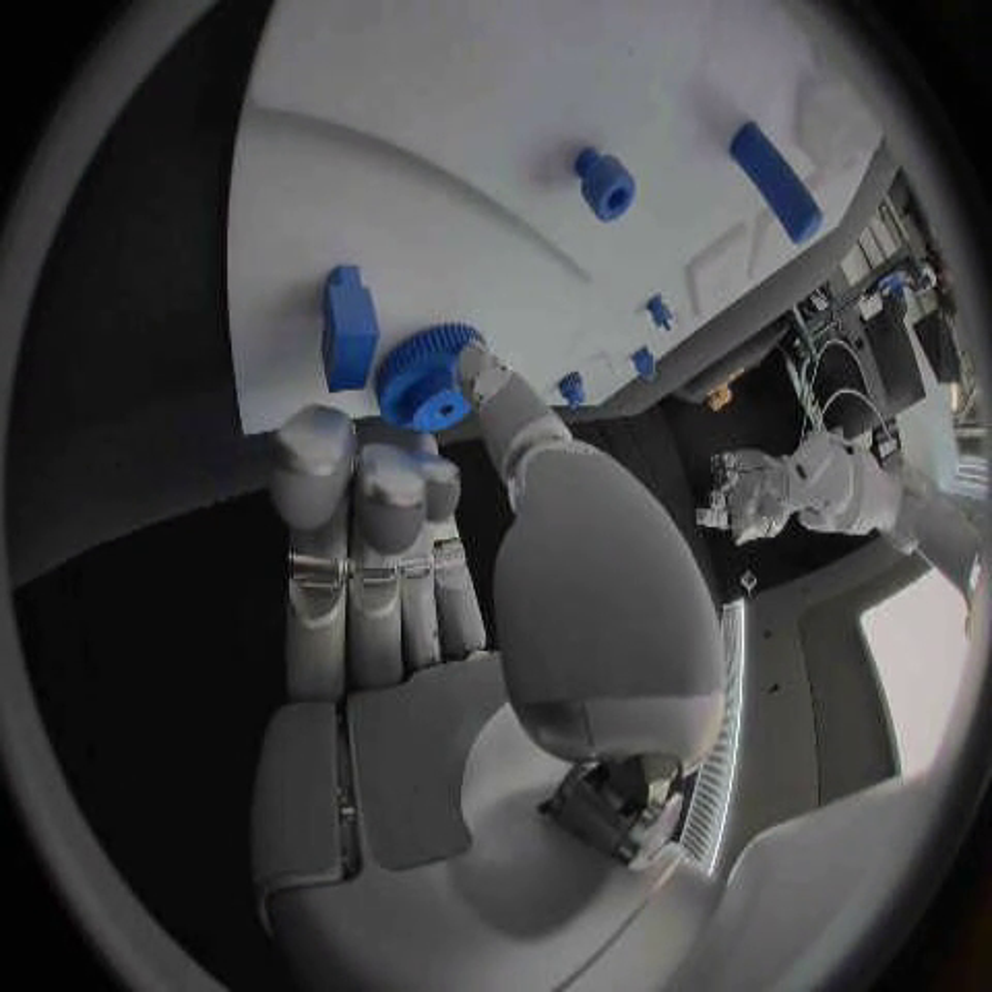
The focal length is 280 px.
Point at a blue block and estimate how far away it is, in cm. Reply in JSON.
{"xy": [348, 323], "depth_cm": 6.2}
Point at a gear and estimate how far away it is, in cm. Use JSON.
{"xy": [428, 377], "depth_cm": 11.8}
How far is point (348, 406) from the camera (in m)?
0.128
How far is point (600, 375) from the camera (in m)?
0.260
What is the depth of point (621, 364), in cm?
25.4
